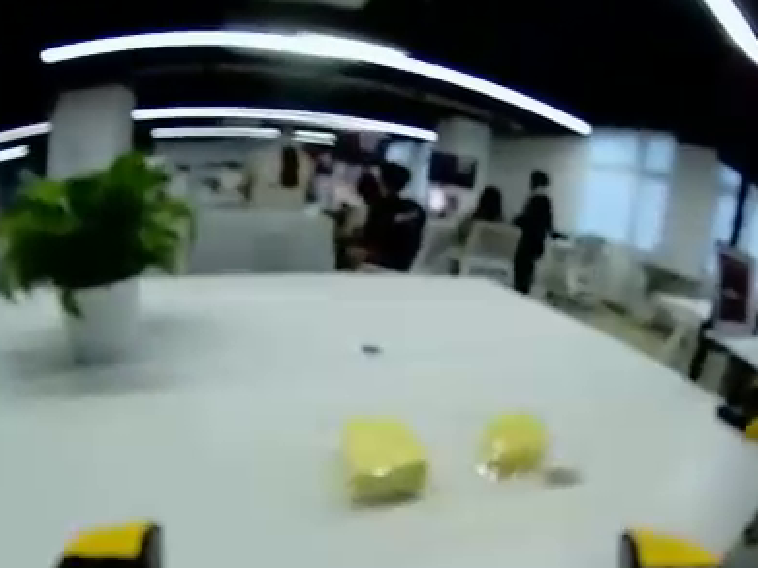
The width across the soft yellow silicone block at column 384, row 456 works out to 7.3 cm.
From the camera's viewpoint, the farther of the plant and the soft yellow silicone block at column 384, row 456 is the plant.
